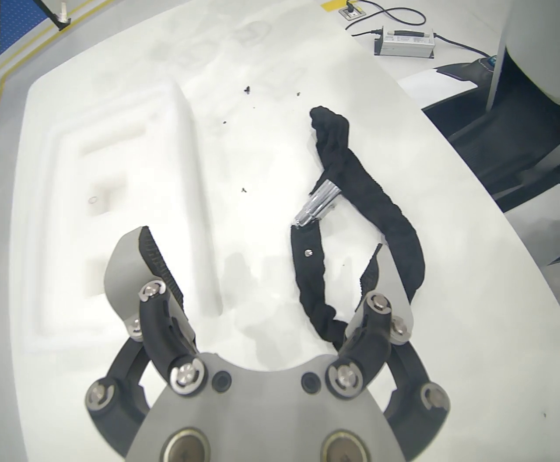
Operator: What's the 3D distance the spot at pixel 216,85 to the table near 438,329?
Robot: 40.8 cm
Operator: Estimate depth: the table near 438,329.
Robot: 17.8 cm
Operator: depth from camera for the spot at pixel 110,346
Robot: 20.7 cm
